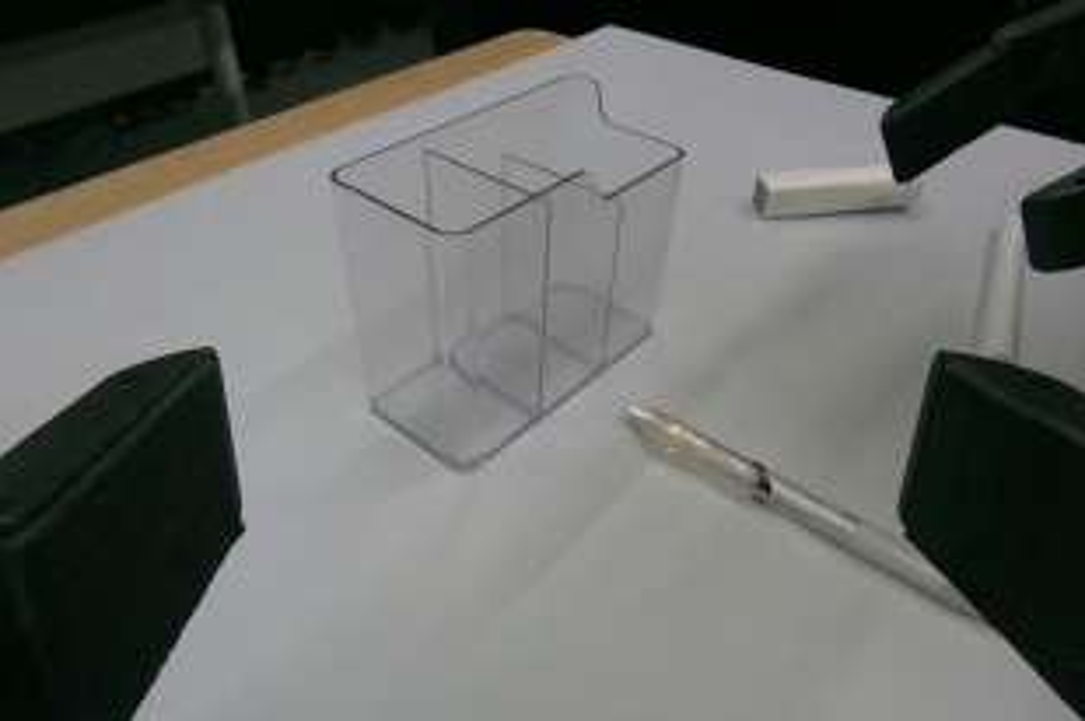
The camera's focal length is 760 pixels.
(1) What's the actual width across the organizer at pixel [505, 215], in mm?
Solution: 132 millimeters
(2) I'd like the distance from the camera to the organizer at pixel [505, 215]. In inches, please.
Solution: 9.0 inches
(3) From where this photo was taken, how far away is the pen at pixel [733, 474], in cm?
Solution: 28.2 centimeters
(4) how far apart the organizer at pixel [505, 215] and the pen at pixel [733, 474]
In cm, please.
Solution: 12.9 centimeters
